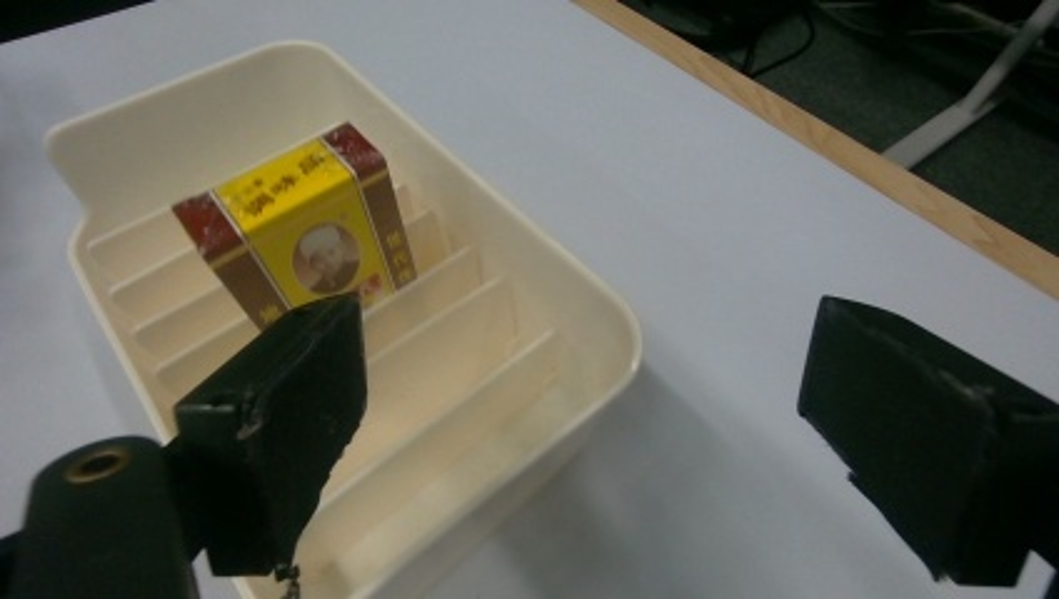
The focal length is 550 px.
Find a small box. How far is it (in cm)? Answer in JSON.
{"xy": [295, 230], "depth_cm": 16.0}
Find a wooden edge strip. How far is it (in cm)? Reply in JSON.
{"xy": [955, 218], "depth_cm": 35.1}
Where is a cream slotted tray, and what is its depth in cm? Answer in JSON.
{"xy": [500, 343], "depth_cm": 24.8}
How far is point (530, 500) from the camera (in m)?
0.23
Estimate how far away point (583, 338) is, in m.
0.20
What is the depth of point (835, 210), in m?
0.33
